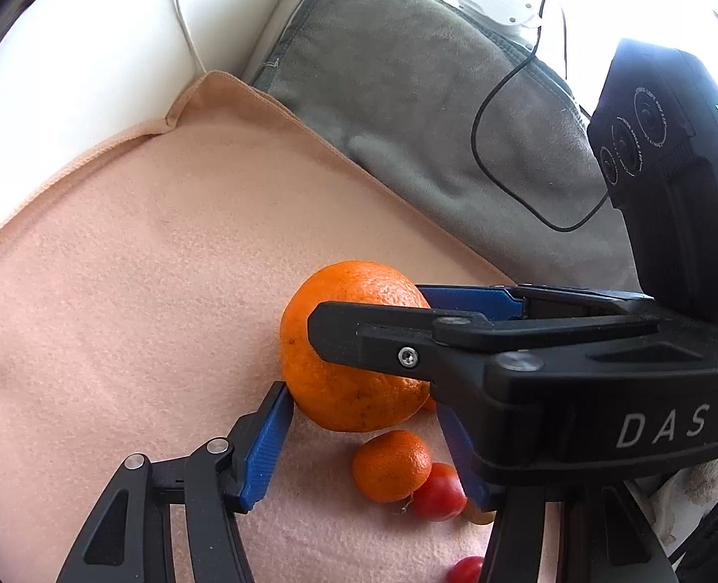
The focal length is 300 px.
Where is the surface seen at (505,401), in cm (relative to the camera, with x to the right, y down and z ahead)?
(2.2, 1.6, 3.9)

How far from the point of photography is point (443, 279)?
0.255 meters

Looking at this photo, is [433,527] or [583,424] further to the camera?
[433,527]

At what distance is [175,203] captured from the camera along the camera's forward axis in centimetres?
15.4

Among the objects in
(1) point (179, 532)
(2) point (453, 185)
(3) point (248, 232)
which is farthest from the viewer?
(2) point (453, 185)

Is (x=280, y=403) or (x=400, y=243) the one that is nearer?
(x=280, y=403)

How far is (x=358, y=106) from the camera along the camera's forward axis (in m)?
0.239

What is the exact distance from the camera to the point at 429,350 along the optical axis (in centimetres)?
6.5

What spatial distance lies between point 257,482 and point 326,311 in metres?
0.054

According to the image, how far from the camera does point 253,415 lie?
0.290 feet

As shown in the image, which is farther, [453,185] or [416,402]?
[453,185]

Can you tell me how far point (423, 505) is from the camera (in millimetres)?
115

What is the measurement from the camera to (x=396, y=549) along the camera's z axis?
0.105 m

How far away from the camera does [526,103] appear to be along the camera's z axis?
18.2 centimetres

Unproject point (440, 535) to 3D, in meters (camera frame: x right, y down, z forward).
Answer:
(0.044, 0.132, 0.119)

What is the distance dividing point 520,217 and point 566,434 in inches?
10.35

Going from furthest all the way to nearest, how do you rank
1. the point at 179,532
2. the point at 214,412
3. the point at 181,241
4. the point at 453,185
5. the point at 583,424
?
the point at 453,185 → the point at 181,241 → the point at 214,412 → the point at 179,532 → the point at 583,424

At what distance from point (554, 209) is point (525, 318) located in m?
0.184

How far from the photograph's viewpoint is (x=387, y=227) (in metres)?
0.252

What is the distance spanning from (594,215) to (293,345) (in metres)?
0.305

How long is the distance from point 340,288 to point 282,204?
12.0 cm

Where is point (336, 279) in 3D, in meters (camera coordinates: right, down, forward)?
(-0.008, -0.004, 0.112)

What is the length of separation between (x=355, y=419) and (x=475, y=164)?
231mm
